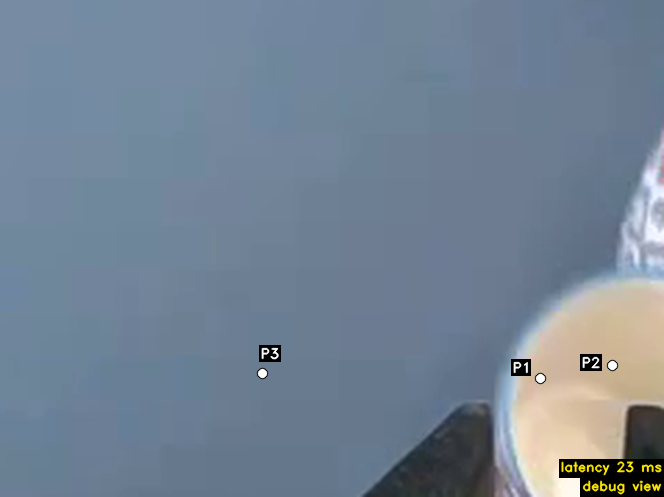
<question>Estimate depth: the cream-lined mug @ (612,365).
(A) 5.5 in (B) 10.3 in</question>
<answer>(B)</answer>
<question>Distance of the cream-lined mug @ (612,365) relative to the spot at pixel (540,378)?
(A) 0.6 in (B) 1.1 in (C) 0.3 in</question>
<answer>(B)</answer>
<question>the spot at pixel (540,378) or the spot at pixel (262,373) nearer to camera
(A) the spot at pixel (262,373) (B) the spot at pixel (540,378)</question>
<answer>(B)</answer>
